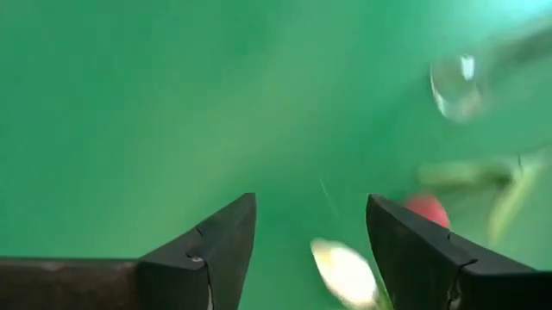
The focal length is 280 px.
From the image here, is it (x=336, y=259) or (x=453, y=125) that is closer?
(x=336, y=259)

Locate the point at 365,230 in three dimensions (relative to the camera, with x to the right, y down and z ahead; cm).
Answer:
(7.6, 6.3, 24.4)

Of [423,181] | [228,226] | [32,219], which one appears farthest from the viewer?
[423,181]

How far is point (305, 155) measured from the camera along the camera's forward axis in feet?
0.799

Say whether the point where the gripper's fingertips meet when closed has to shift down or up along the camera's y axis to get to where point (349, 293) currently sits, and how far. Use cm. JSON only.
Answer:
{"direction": "down", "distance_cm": 7.8}

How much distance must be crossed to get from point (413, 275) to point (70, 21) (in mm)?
284

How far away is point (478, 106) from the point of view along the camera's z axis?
277mm

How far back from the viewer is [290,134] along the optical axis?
0.799ft

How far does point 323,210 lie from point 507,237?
19.0cm

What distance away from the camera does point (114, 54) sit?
0.732 feet

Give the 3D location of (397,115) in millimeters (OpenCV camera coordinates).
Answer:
(113, -40, 265)

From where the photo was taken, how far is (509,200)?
259mm

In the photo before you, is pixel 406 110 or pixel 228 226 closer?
pixel 228 226

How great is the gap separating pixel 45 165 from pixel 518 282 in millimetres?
264

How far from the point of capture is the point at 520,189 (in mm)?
262

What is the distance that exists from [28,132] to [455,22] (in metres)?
0.396

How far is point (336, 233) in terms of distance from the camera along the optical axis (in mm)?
239

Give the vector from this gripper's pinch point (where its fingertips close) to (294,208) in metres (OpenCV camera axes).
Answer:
(0.003, 0.024, 0.125)

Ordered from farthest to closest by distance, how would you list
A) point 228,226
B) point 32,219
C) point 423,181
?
point 423,181 → point 32,219 → point 228,226

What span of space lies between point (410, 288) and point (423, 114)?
0.237 meters

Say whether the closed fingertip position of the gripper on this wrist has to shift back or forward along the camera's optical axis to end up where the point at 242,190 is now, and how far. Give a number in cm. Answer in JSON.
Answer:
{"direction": "forward", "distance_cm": 12.0}

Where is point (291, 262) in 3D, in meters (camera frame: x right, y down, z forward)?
(0.011, 0.086, 0.229)

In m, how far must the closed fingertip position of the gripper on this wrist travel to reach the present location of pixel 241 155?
0.132

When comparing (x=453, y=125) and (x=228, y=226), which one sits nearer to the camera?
(x=228, y=226)

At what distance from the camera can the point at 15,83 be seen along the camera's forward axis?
8.13 inches

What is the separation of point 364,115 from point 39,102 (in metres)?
0.264

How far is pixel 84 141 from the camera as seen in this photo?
8.30 inches
